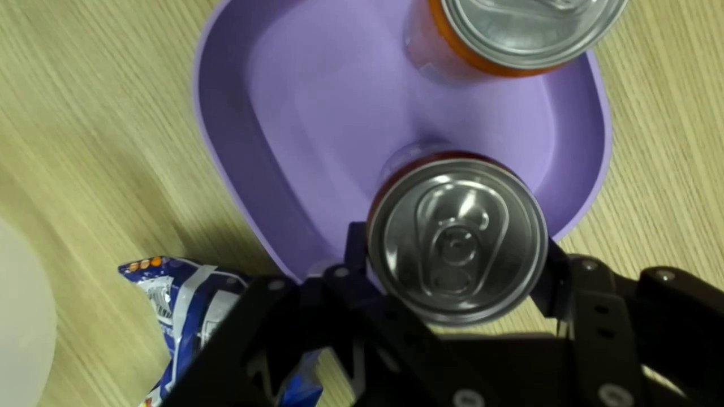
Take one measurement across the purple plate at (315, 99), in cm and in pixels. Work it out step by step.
Physical span ≈ 20.2 cm
Edge pixels: (206, 139), (611, 139)
Span in the image = 611 - 206 = 405 px
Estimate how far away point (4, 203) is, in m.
0.26
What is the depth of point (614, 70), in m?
0.22
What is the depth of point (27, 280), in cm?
26.3
